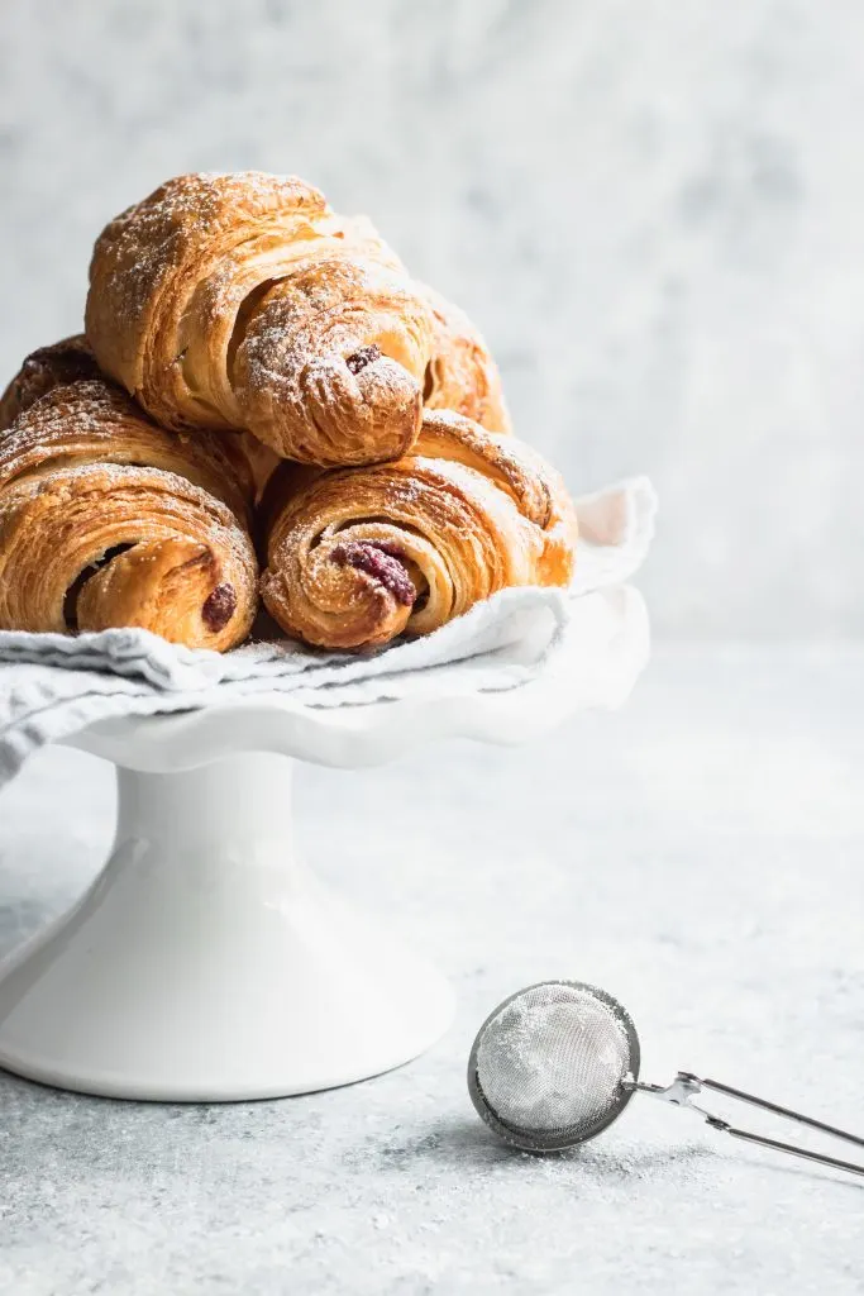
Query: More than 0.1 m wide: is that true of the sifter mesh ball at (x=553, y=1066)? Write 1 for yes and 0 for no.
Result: 0
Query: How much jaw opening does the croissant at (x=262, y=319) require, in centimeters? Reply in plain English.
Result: Edge to edge, the croissant at (x=262, y=319) spans 7.3 cm.
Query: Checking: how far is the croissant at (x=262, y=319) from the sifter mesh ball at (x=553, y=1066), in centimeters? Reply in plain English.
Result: The distance of the croissant at (x=262, y=319) from the sifter mesh ball at (x=553, y=1066) is about 22.4 cm.
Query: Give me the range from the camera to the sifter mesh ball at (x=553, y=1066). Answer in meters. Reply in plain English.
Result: The camera is separated from the sifter mesh ball at (x=553, y=1066) by 0.701 m.
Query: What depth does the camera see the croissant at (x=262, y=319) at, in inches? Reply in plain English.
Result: From the lens, the croissant at (x=262, y=319) is about 28.1 in away.
